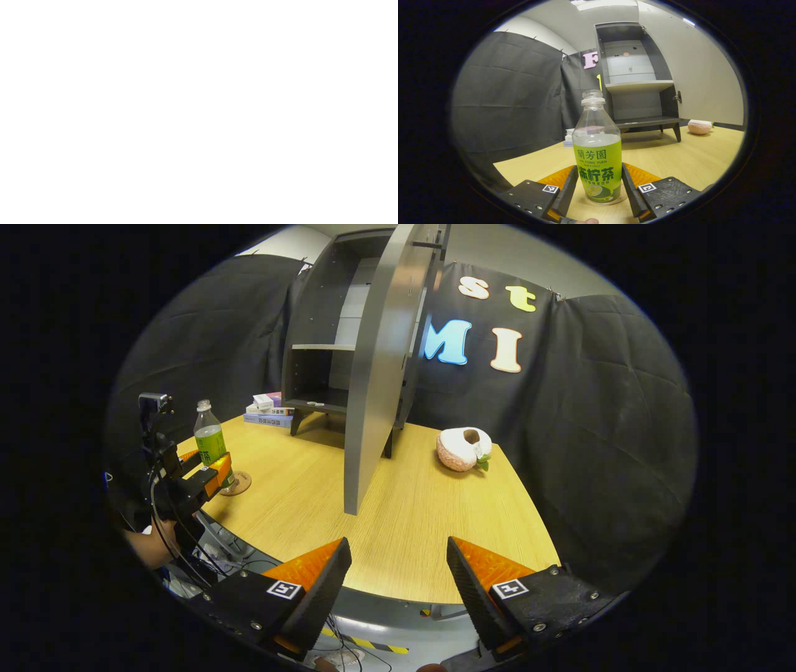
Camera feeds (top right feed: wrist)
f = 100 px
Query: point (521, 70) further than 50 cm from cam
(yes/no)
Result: No.
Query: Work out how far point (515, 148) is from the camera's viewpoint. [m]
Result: 0.182
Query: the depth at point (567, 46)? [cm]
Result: 67.1
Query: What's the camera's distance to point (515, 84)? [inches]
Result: 7.4
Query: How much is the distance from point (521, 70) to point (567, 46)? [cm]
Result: 71.4
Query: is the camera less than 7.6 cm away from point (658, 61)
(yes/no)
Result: No.
